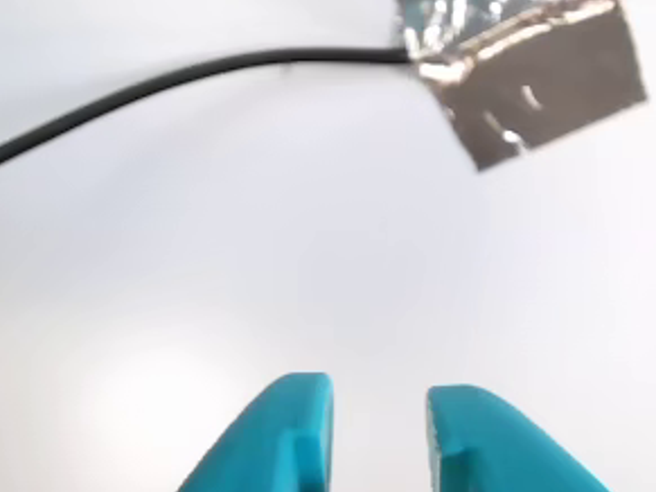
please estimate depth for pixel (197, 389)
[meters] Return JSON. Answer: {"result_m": 0.206}
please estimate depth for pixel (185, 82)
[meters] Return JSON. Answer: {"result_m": 0.155}
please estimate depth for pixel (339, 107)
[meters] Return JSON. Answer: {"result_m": 0.157}
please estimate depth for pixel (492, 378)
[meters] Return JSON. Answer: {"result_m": 0.196}
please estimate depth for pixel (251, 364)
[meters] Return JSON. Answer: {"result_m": 0.199}
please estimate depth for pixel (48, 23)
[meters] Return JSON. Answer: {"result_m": 0.148}
